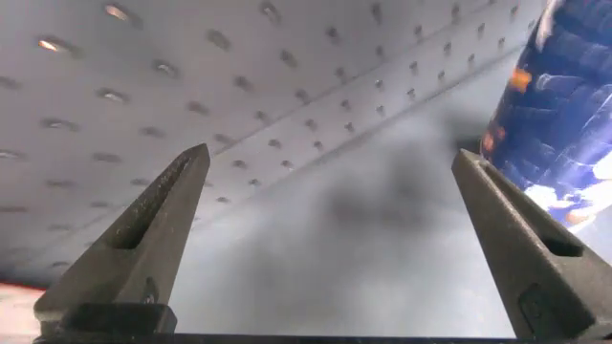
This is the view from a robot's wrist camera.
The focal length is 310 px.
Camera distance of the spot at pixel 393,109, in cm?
21.9 cm
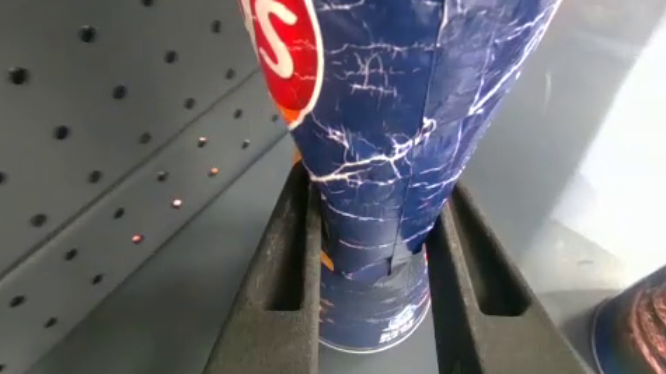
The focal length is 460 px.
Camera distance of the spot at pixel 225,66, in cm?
20.8 cm
